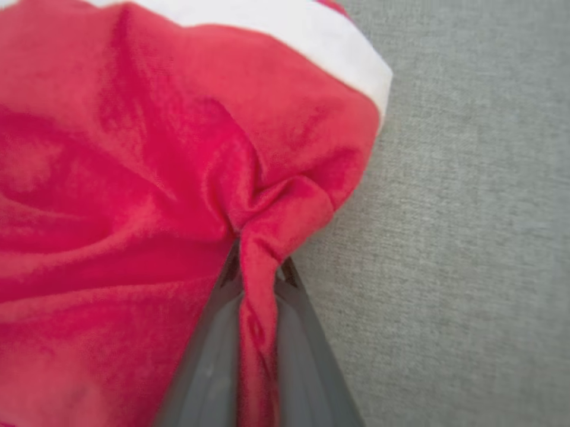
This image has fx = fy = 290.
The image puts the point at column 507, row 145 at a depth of 11.1 centimetres.
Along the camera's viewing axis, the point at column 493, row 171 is 10.9 centimetres out.
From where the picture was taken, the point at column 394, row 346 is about 9.7 centimetres away.
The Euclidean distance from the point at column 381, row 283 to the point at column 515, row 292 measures 4.4 centimetres.
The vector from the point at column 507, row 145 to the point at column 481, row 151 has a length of 1.0 centimetres.
